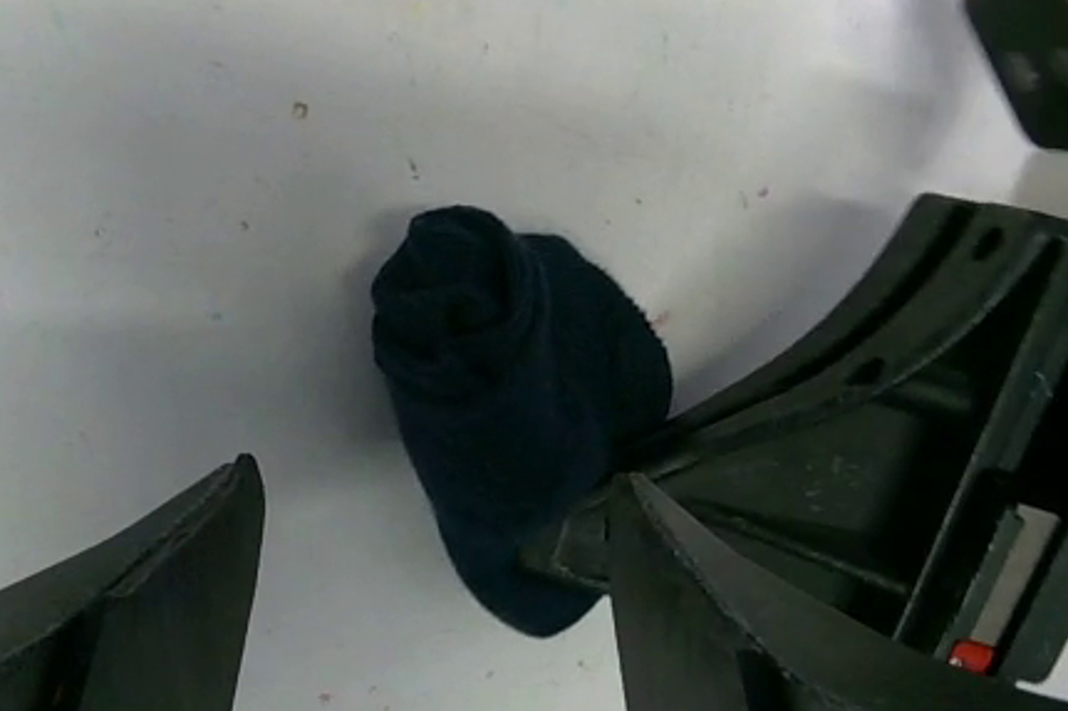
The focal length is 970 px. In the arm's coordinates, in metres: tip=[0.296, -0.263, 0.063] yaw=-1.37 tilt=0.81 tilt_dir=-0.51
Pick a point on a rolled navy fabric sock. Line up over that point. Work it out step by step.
Rolled navy fabric sock: pixel (511, 405)
Spot straight below the gripper: (295, 399)
Error right in the image ≈ 0.027 m
Error up in the image ≈ 0.005 m
Image right, in the arm's axes = (cos(yaw), sin(yaw)) = (cos(-1.37), sin(-1.37)) = (0.199, -0.980)
Image up, in the arm's axes = (-sin(yaw), cos(yaw)) = (0.980, 0.199)
Move = error right * image right + error up * image up = 0.027 * (0.199, -0.980) + 0.005 * (0.980, 0.199) = (0.010, -0.025) m
Goal = tip + move = (0.296, -0.263) + (0.010, -0.025) = (0.306, -0.288) m
Length of the move = sqrt(0.010^2 + (-0.025)^2) = 0.027 m
Lined up already (within 0.02 m)? 0.027 >= 0.02, so no
